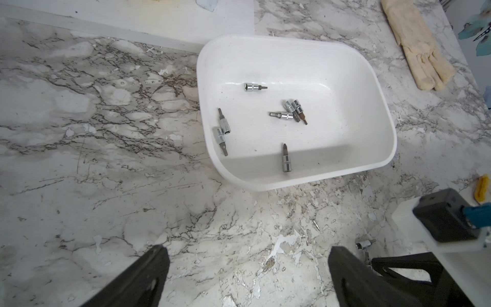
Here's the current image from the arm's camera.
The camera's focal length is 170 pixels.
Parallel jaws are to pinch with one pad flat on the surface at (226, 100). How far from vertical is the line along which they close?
1 deg
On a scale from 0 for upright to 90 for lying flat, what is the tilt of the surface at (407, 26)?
89 deg
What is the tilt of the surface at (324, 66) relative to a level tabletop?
82 deg
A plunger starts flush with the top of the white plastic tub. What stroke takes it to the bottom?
0.063 m
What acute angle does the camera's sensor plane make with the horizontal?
22 deg
